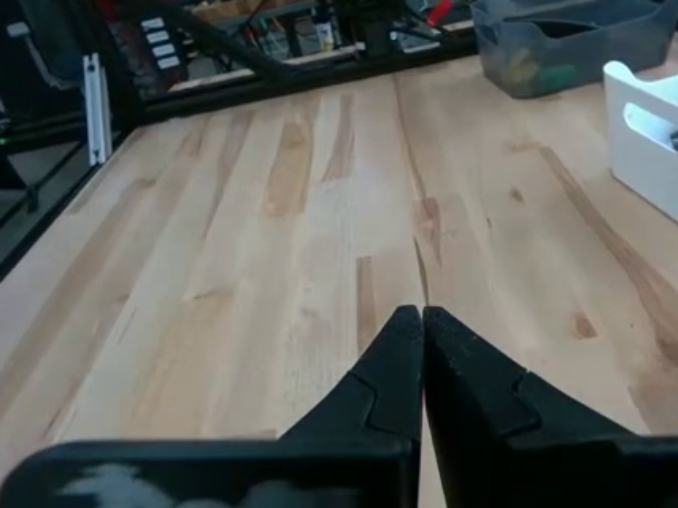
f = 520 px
[INFO] the smoky bin at (591, 10) depth value (cm): 59.8
[INFO] the spot at (615, 305) depth (from camera) (cm): 27.9
[INFO] the spot at (191, 142) z-depth (cm): 66.3
